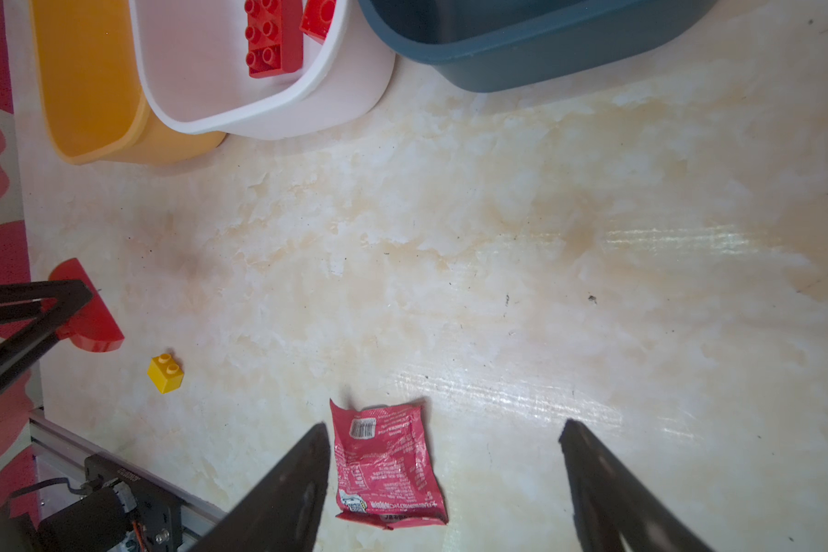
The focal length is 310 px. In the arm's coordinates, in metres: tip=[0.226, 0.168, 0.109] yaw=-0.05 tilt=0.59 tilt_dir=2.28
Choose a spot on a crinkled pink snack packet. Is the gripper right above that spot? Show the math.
Crinkled pink snack packet: pixel (388, 487)
Where the gripper would land: (511, 345)
Error right in the image ≈ -0.077 m
Error up in the image ≈ -0.095 m
Image right, in the arm's axes = (cos(yaw), sin(yaw)) = (cos(-0.05), sin(-0.05)) = (0.999, -0.050)
Image up, in the arm's axes = (-sin(yaw), cos(yaw)) = (0.050, 0.999)
Move = error right · image right + error up · image up = -0.077 · (0.999, -0.050) + (-0.095) · (0.050, 0.999) = (-0.082, -0.091) m
Goal = tip + move = (0.226, 0.168) + (-0.082, -0.091) = (0.144, 0.077) m
Distance to move = √((-0.082)² + (-0.091)²) = 0.122 m
Lined up (within 0.02 m)? 0.122 ≥ 0.02, so no
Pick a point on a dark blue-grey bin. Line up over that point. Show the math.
Dark blue-grey bin: pixel (498, 44)
Where the gripper would land: (511, 345)
Error right in the image ≈ 0.009 m (measured in the arm's xy plane; from this camera angle, the point appears left of the landing spot)
Error up in the image ≈ 0.123 m
Image right, in the arm's axes = (cos(yaw), sin(yaw)) = (cos(-0.05), sin(-0.05)) = (0.999, -0.050)
Image up, in the arm's axes = (-sin(yaw), cos(yaw)) = (0.050, 0.999)
Move = error right · image right + error up · image up = 0.009 · (0.999, -0.050) + 0.123 · (0.050, 0.999) = (0.015, 0.122) m
Goal = tip + move = (0.226, 0.168) + (0.015, 0.122) = (0.241, 0.290) m
Distance to move = √(0.015² + 0.122²) = 0.123 m
Lined up before the move (within 0.02 m)? 0.123 ≥ 0.02, so no
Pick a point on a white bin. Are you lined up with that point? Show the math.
White bin: pixel (204, 94)
Where the gripper would land: (511, 345)
Error right in the image ≈ -0.209 m
Error up in the image ≈ 0.155 m
Image right, in the arm's axes = (cos(yaw), sin(yaw)) = (cos(-0.05), sin(-0.05)) = (0.999, -0.050)
Image up, in the arm's axes = (-sin(yaw), cos(yaw)) = (0.050, 0.999)
Move = error right · image right + error up · image up = -0.209 · (0.999, -0.050) + 0.155 · (0.050, 0.999) = (-0.201, 0.165) m
Goal = tip + move = (0.226, 0.168) + (-0.201, 0.165) = (0.025, 0.333) m
Distance to move = √((-0.201)² + 0.165²) = 0.260 m
Lined up (within 0.02 m)? 0.260 ≥ 0.02, so no
